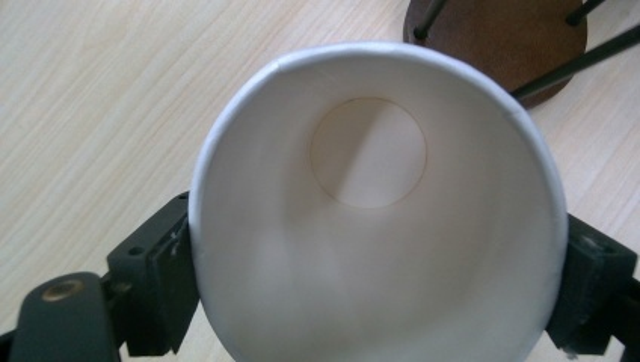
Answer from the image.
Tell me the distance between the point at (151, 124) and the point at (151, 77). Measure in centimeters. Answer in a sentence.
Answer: Going straight from the point at (151, 124) to the point at (151, 77) covers 3.1cm.
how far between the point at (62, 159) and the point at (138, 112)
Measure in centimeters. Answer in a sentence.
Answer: The straight-line distance between the point at (62, 159) and the point at (138, 112) is 5.7cm.
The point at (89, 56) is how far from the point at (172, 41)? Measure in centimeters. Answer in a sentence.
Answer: distance from the point at (172, 41) to the point at (89, 56) is roughly 5.6cm
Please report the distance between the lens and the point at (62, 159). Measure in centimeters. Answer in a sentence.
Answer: The distance between the camera and the point at (62, 159) comes out to 21.0cm.
